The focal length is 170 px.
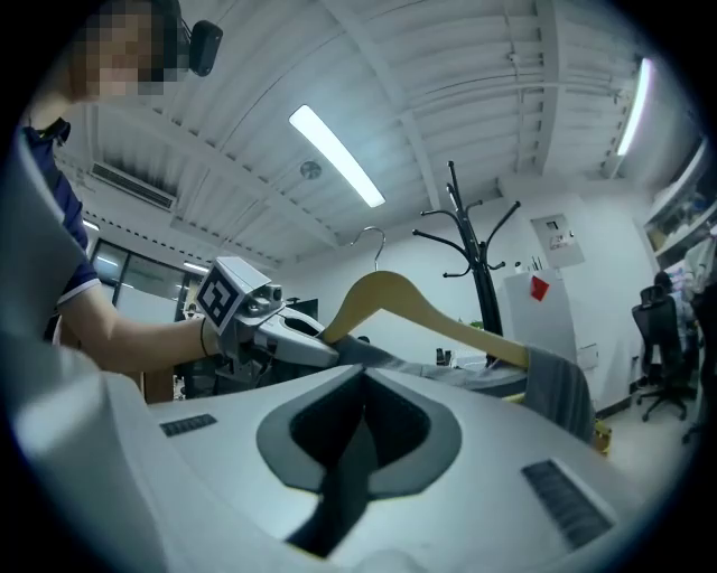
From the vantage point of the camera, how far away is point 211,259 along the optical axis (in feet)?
10.297

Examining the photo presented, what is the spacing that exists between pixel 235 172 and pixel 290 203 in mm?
769

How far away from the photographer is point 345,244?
2745 millimetres

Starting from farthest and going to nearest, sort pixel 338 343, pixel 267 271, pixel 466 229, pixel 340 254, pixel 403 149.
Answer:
pixel 267 271 > pixel 340 254 > pixel 403 149 > pixel 466 229 > pixel 338 343

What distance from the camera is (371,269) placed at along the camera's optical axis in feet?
7.565

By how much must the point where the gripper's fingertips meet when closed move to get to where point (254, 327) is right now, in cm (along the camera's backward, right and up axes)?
(-5.7, -10.9, 0.7)

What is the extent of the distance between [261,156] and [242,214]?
1106 mm

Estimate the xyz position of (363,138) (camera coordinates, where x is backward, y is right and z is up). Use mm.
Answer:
(-1279, 22, 1378)

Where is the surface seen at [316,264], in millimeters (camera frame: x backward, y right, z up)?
(-2936, -799, 369)

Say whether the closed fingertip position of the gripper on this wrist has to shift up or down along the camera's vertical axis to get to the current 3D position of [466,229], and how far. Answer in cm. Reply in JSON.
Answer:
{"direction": "up", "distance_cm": 24.6}

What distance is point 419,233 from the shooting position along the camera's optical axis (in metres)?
0.532

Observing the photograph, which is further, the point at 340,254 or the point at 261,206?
the point at 340,254

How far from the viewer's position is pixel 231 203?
1871mm

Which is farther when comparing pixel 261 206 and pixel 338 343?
pixel 261 206

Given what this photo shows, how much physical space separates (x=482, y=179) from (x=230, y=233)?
12.945 feet

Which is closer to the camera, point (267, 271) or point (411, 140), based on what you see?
point (411, 140)

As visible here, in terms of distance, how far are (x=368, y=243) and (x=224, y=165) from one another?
2050 mm

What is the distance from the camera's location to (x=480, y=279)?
460 mm

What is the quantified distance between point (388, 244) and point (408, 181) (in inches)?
33.71

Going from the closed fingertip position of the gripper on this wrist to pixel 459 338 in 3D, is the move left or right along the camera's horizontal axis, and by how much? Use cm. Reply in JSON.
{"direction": "right", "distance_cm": 10.4}

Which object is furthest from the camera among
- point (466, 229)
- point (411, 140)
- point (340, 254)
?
point (340, 254)

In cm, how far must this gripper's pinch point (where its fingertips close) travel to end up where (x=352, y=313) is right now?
8.7

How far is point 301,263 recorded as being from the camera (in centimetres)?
318.4

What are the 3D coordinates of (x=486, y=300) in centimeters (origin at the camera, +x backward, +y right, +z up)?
(-43.6, 37.6, -4.6)

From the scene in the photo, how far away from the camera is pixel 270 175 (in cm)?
158.3

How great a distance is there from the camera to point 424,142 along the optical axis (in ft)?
4.246

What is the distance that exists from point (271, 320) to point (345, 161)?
1.409 meters
